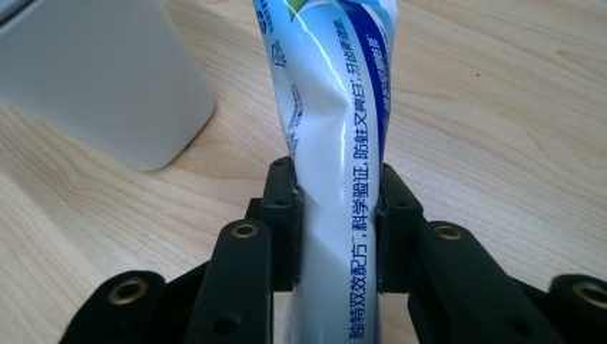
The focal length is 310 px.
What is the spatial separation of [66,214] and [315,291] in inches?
7.45

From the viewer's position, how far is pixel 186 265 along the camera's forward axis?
17.3cm

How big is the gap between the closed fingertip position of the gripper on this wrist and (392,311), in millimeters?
85

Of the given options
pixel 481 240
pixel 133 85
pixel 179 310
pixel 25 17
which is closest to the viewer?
pixel 179 310

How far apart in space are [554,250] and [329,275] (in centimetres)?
14.8

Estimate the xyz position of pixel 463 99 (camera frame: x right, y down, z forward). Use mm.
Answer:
(97, -44, 188)

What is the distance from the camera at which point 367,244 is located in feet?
0.243

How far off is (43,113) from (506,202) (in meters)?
0.219

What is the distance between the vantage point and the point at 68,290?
6.92 inches

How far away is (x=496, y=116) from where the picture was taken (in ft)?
0.599

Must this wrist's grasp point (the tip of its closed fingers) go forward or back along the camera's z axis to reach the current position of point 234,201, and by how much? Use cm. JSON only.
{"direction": "forward", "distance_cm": 7.0}

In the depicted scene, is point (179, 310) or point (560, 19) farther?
point (560, 19)

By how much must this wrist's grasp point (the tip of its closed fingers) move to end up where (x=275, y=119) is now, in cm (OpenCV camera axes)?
(-2.6, -3.9, 8.5)

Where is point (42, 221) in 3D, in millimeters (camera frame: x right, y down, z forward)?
(-162, 31, 191)

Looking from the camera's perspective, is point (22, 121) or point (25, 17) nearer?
point (25, 17)

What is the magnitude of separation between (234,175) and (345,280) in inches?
5.05

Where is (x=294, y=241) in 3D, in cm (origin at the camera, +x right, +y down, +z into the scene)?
(-0.2, 1.8, 7.9)

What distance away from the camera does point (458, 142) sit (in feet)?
0.590

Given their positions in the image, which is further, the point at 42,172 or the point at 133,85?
the point at 42,172

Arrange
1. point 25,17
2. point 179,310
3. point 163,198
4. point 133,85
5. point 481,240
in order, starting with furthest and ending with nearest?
point 163,198
point 481,240
point 133,85
point 25,17
point 179,310

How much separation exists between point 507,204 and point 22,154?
0.304 metres

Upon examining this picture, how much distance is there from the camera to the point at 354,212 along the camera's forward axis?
0.242ft

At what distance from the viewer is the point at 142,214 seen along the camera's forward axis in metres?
0.186

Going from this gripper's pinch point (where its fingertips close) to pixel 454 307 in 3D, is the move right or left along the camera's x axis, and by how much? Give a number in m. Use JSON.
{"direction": "right", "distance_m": 0.018}

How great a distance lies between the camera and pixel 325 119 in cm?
7.6

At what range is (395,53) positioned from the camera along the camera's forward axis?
0.668 feet

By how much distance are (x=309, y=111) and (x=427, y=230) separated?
0.041 m
